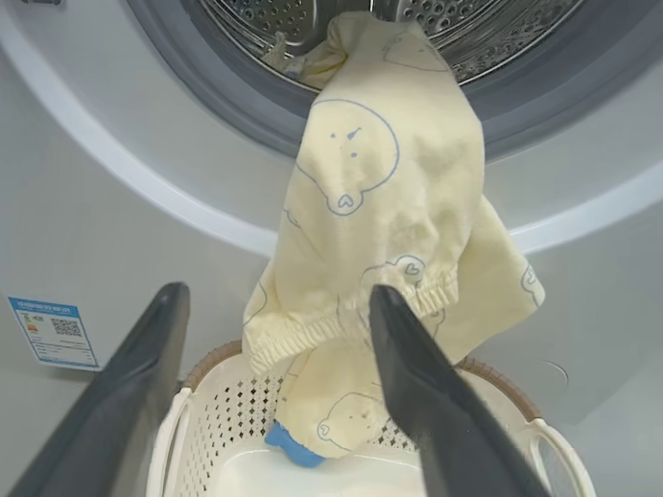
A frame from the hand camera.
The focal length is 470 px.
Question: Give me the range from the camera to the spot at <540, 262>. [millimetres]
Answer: 360 mm

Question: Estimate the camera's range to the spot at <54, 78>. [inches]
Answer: 10.5 in

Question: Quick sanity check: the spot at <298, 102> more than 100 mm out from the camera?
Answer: yes

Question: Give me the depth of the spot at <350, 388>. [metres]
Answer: 0.431 m

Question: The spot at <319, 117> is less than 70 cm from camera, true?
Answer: yes

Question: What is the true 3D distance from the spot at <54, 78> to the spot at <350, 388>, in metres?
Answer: 0.339 m

